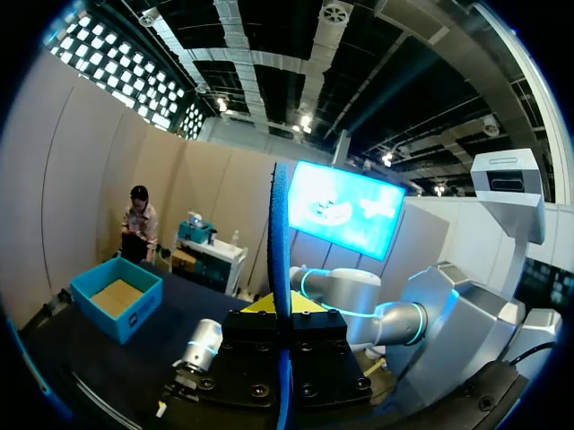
which of the spot at x=374, y=277 and the spot at x=296, y=88 does the camera see from farther away
Use a full sentence. Checking the spot at x=374, y=277 against the spot at x=296, y=88, the farther from the camera turns out to be the spot at x=296, y=88.
Tell me the distance from the camera to the spot at x=142, y=265. Tell me briefly. The camera depth at the spot at x=142, y=265 is 92 centimeters.
the spot at x=187, y=112 vs the spot at x=308, y=77, which is further away
Use a full sentence. Between the spot at x=187, y=112 and the spot at x=308, y=77, the greater distance from the camera belongs to the spot at x=187, y=112.
